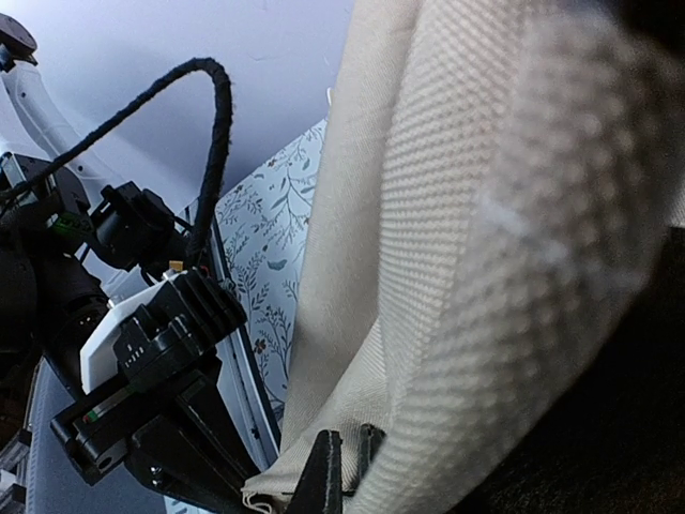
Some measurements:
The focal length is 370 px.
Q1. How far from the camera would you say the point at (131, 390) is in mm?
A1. From where the picture was taken, the point at (131, 390) is about 133 millimeters away.

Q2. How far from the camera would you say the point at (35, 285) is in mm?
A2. From where the picture was taken, the point at (35, 285) is about 145 millimeters away.

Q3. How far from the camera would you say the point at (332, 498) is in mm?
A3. From where the picture was taken, the point at (332, 498) is about 60 millimeters away.

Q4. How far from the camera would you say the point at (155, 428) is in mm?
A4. From where the picture was taken, the point at (155, 428) is about 131 millimeters away.

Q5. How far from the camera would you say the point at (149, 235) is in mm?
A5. From where the picture was taken, the point at (149, 235) is about 338 millimeters away.

